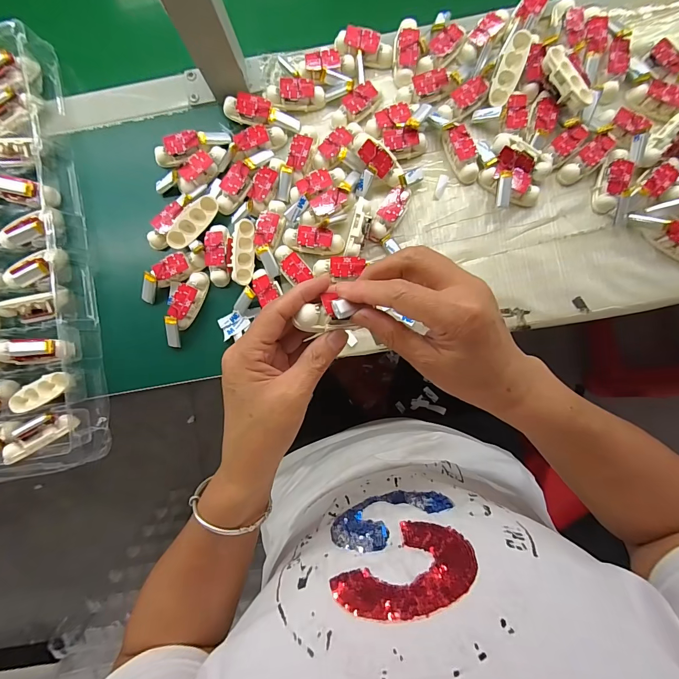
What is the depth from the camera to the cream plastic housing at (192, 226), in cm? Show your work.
Edges: (213, 197), (170, 247)
Real size parallel to the image plane ~ 6.8 cm
Apparent size = sqrt((213 - 170)**2 + (247 - 197)**2) = 66 px
Focal length ~ 350 px
Distance = focal length * real size / apparent size = 350 * 6.8 / 66 = 36.1 cm
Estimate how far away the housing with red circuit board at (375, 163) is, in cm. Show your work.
Edges: (353, 139), (399, 181)
Real size parallel to the image plane ~ 6.3 cm
Apparent size = sqrt((399 - 353)**2 + (181 - 139)**2) = 62 px
Distance = focal length * real size / apparent size = 350 * 6.3 / 62 = 35.6 cm
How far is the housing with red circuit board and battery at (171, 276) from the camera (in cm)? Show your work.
Edges: (142, 299), (202, 257)
Real size parallel to the image plane ~ 7.9 cm
Apparent size = sqrt((202 - 142)**2 + (299 - 257)**2) = 73 px
Distance = focal length * real size / apparent size = 350 * 7.9 / 73 = 37.9 cm
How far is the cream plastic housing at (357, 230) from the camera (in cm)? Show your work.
Edges: (364, 198), (350, 256)
Real size parallel to the image plane ~ 6.1 cm
Apparent size = sqrt((364 - 350)**2 + (256 - 198)**2) = 60 px
Distance = focal length * real size / apparent size = 350 * 6.1 / 60 = 35.6 cm
